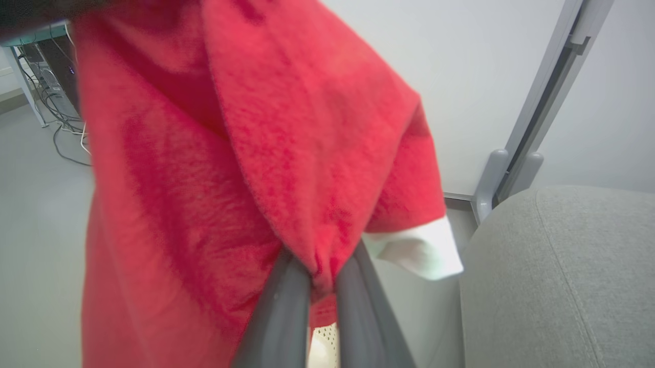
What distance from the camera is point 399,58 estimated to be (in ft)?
1.816

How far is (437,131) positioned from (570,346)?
1.679 ft

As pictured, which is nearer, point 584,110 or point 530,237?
point 530,237

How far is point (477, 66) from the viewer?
0.522 metres

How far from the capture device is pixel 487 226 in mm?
411

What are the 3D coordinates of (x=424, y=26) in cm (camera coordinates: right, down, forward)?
(20.6, -32.2, 50.4)

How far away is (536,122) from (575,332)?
1.697ft

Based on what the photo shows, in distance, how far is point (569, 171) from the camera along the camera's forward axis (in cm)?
60.5

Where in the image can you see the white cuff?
(419,250)

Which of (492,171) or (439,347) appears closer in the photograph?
(439,347)

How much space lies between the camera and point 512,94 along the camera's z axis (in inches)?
21.13

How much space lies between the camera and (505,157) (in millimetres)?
623

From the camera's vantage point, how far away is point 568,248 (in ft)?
0.886

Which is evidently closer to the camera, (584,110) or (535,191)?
(535,191)

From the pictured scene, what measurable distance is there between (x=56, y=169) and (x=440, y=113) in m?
1.590

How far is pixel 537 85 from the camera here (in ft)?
1.683

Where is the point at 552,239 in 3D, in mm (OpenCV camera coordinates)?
(275, 69, 289)

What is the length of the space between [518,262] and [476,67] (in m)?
0.421
